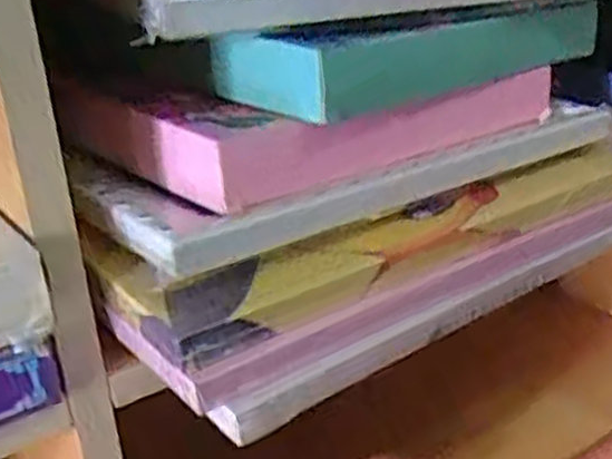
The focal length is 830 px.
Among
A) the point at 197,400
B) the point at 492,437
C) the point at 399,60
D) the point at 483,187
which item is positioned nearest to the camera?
the point at 197,400

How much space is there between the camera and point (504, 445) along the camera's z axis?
0.69 metres

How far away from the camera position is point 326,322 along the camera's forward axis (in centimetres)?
31.4

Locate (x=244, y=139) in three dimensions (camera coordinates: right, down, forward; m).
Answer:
(-0.021, -0.032, 0.310)

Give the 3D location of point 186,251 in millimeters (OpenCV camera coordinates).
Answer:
(-40, 8, 293)

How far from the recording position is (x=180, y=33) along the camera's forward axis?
12.11 inches

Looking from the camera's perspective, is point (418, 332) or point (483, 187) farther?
point (483, 187)

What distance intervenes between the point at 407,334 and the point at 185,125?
119mm

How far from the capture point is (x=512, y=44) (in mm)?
389

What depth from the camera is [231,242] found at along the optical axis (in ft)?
0.99

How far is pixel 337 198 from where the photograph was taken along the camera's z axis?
32.5cm

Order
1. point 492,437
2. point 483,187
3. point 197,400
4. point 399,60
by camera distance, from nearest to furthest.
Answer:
point 197,400
point 399,60
point 483,187
point 492,437

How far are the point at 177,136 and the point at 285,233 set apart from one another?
56mm

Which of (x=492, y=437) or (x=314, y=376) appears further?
(x=492, y=437)

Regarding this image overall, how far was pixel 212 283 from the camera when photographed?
30.3 centimetres

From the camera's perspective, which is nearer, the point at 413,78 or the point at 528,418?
the point at 413,78

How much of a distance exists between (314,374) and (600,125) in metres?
0.21

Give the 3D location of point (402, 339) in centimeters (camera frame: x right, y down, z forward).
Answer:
(4.0, 4.5, 33.4)

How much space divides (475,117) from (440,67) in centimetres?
3.9

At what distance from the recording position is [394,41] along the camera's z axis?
0.33 metres

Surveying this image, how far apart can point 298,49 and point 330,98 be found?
22 millimetres

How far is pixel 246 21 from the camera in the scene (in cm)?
31.8

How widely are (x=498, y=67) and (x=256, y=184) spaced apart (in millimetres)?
142
